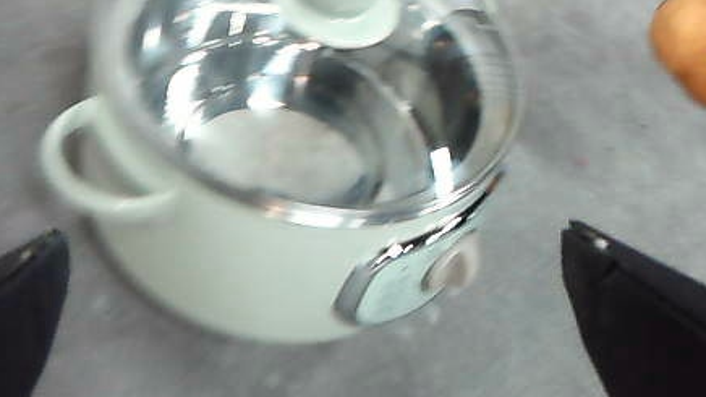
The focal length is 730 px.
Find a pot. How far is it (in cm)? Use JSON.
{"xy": [274, 198], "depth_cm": 33.5}
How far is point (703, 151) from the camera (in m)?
0.635
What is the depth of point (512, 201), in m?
0.548
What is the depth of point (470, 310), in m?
0.478
